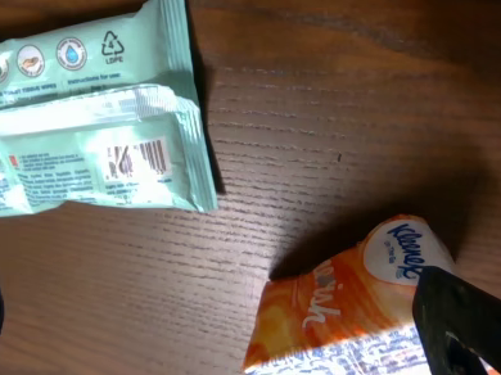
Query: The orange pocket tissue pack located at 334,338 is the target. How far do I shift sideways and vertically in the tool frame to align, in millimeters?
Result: Shift 40 mm to the right and 30 mm down.
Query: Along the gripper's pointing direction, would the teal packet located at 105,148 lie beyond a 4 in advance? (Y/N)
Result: N
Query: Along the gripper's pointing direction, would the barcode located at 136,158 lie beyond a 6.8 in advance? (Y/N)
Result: N
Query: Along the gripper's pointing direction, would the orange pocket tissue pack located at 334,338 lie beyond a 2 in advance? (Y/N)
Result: N
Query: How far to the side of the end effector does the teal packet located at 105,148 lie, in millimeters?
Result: 39 mm to the left, roughly.
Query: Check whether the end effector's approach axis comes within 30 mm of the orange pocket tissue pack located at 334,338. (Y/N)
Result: N
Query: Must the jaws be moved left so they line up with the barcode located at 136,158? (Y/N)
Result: Y
